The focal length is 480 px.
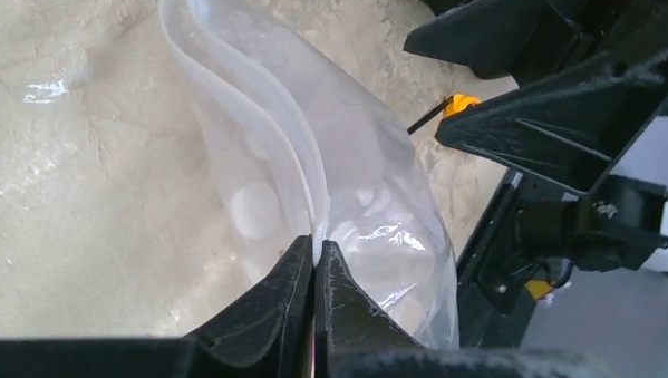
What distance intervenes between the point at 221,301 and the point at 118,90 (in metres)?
0.162

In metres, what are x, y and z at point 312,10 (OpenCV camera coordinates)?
(-0.018, -0.155, 0.411)

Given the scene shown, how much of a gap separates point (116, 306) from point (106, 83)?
143 mm

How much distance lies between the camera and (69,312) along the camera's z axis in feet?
0.963

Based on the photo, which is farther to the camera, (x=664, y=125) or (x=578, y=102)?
(x=664, y=125)

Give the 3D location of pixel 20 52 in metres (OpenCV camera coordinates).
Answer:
(-0.186, -0.081, 0.283)

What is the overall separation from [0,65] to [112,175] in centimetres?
8.8

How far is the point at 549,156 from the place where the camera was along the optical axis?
0.233m

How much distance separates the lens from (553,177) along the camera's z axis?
0.770 feet

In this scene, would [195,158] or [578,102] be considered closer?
[578,102]

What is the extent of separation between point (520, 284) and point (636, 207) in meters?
0.156

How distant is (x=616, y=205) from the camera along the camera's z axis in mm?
444

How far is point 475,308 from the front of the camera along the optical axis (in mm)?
509

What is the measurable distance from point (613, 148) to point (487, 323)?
34.0cm

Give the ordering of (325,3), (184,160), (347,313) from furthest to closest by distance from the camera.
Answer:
(325,3), (184,160), (347,313)

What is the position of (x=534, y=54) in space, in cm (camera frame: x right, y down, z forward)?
(12.7, -8.5, 29.8)

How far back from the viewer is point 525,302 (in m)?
0.561

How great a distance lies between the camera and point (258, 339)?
7.6 cm

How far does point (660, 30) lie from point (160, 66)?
0.292 m

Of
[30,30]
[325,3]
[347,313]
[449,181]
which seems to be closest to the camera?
[347,313]

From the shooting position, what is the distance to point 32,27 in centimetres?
28.8

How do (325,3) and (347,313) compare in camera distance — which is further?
(325,3)

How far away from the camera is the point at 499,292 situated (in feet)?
1.715
